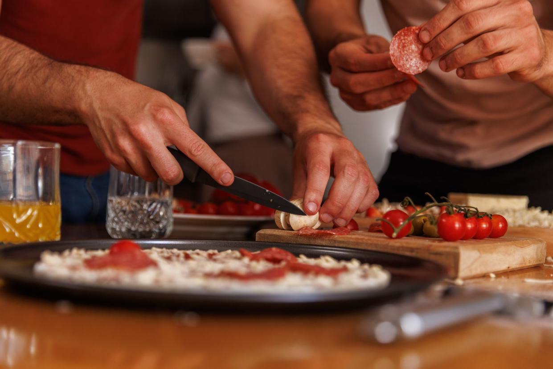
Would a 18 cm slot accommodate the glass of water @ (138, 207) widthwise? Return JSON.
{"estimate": true}
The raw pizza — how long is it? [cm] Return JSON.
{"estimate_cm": 26.6}
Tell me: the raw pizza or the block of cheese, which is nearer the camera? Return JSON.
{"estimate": "raw pizza"}
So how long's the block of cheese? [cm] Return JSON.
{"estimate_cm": 9.3}
